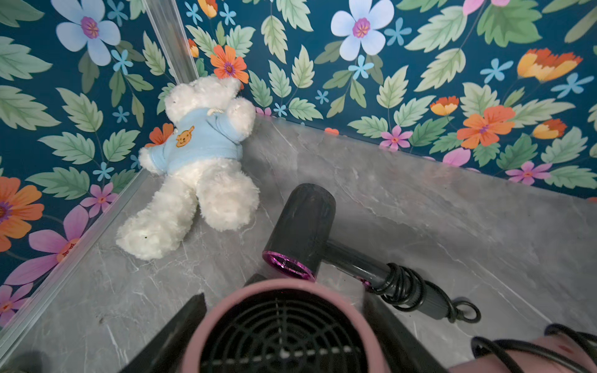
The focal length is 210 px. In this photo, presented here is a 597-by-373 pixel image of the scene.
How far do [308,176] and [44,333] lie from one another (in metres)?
0.414

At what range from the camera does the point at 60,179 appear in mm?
322

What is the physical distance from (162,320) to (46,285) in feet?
0.578

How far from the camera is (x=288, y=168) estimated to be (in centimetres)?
40.0

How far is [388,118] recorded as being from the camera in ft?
1.328

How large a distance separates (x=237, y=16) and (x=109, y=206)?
40.5cm

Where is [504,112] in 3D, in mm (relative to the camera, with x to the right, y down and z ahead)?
(348, -113, 334)

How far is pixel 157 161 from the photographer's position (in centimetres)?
34.3

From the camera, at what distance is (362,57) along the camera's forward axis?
0.345 metres

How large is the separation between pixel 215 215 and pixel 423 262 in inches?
12.09

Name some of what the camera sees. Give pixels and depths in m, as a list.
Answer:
- bear [200, 155]: 0.297 m
- dark dryer [303, 223]: 0.267 m

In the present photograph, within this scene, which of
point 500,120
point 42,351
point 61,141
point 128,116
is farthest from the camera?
point 128,116

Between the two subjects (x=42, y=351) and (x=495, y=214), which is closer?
(x=42, y=351)

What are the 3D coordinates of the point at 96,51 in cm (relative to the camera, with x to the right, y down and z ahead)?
(-29.6, -19.8, 32.1)

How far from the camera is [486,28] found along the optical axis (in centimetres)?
27.3

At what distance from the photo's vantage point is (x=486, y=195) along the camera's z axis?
37.9cm

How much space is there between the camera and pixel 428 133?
400 millimetres

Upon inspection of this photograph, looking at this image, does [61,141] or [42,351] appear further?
[61,141]
